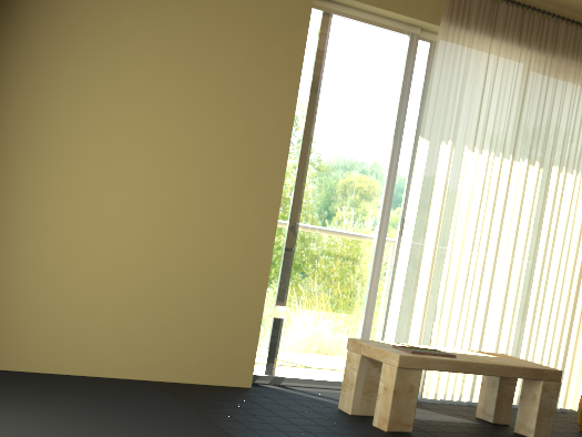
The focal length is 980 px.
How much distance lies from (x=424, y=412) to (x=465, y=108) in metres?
1.90

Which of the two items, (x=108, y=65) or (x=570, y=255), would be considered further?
(x=570, y=255)

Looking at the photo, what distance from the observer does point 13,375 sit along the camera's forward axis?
4.91 meters

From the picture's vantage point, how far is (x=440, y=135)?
6.07 metres

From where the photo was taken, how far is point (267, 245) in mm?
5629

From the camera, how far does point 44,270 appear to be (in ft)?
16.6

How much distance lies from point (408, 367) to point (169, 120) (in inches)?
71.9

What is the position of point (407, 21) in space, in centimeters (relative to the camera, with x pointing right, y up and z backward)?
(72, 121, -609)

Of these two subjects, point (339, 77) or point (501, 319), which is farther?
point (501, 319)

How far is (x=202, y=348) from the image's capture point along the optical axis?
18.0ft

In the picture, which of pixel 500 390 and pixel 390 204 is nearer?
pixel 500 390

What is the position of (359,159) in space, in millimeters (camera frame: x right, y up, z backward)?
(424, 364, -6068)

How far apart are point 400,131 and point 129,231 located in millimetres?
1908

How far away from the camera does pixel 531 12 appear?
251 inches

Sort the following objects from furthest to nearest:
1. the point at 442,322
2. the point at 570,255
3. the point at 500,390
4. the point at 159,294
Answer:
1. the point at 570,255
2. the point at 442,322
3. the point at 500,390
4. the point at 159,294

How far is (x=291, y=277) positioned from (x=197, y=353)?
78 cm

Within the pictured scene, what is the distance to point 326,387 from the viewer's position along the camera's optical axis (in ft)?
19.9

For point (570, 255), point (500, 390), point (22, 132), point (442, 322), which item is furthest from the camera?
point (570, 255)

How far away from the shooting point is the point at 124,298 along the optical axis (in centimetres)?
526

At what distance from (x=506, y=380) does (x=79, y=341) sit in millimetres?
2465

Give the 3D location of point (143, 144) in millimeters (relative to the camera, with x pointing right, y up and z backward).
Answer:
(-783, 390, -5260)

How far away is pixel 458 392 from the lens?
20.6 feet

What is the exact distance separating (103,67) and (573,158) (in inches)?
127
